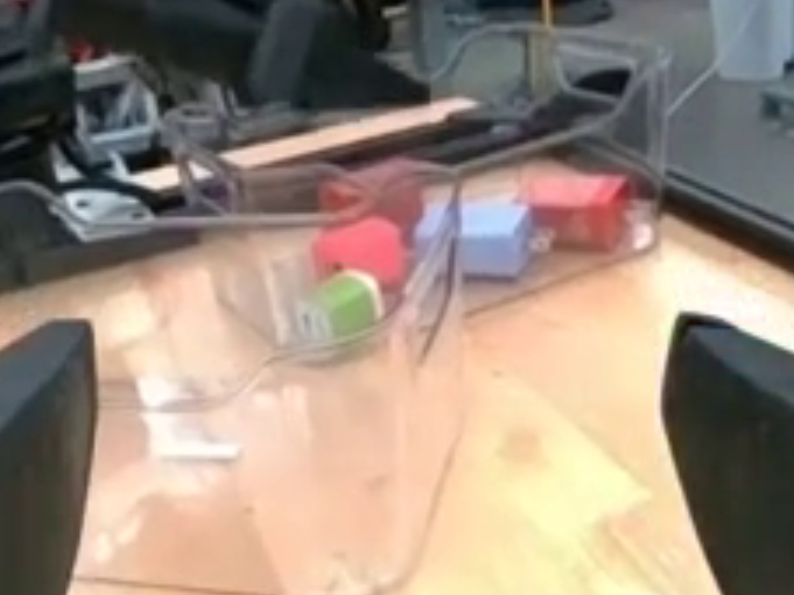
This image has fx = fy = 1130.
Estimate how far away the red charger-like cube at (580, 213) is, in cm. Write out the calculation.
Actual size ~ 5.2 cm
Edges: (533, 213), (627, 213)
Size in the image = 627 - 533 = 94 px
Distance from the camera = focal length * actual size / size in the image = 1130 * 5.2 / 94 = 62.5 cm
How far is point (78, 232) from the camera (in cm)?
71.1
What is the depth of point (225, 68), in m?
0.58
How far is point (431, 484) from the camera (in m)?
0.42
